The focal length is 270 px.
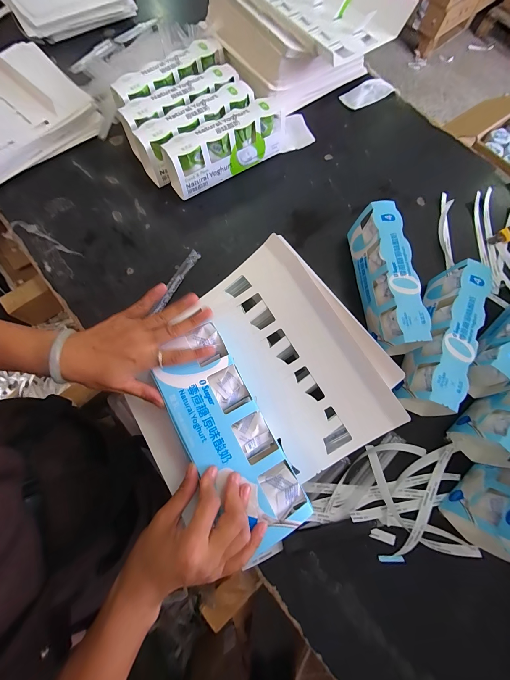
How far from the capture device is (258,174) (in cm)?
62.0

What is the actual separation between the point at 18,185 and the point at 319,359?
750 mm

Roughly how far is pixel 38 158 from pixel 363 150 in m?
0.762

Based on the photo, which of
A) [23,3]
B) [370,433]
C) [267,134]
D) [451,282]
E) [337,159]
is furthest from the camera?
[23,3]

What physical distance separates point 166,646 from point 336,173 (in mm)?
1585

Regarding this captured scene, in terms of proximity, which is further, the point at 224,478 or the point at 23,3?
the point at 23,3

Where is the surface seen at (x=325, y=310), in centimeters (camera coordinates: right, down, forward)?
(9.8, -4.1, 37.1)

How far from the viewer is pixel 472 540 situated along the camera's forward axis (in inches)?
16.26

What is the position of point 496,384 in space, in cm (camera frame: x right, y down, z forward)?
(41.6, 7.7, 45.8)

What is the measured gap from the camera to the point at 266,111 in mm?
546

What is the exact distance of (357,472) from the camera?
446 mm

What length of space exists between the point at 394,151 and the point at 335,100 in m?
0.225

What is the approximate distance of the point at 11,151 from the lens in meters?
0.561

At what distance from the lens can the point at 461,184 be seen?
2.018ft

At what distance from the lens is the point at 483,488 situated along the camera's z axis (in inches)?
15.82

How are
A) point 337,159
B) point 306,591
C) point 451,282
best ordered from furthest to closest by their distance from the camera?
point 337,159 → point 451,282 → point 306,591

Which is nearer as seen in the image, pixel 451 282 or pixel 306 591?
pixel 306 591

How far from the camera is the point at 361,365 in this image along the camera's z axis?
1.166 ft

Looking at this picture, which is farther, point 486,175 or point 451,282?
point 486,175

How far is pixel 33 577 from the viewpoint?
234 millimetres

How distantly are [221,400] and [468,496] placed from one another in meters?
0.411

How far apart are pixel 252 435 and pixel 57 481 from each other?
26.2 cm

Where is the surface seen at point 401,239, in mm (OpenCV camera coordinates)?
(256, -175, 464)
